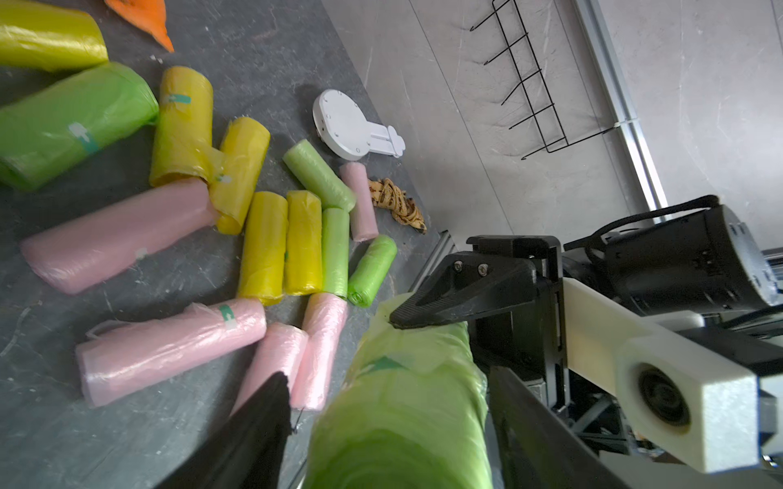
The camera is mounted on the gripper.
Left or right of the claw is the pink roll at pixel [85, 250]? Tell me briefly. Compared with the jaws, the pink roll at pixel [85, 250] is off to the left.
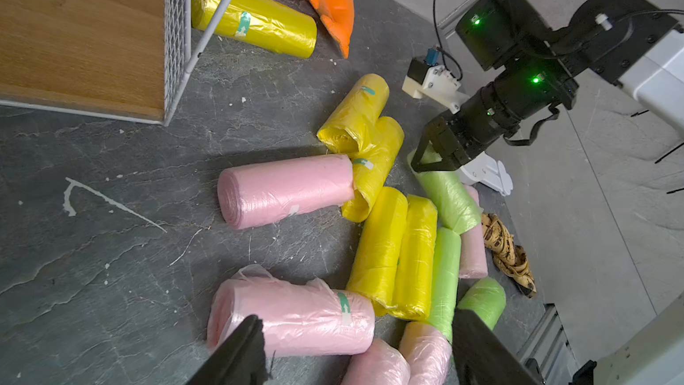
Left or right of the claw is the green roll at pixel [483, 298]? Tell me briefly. Compared with the jaws, the green roll at pixel [483, 298] is off to the right.
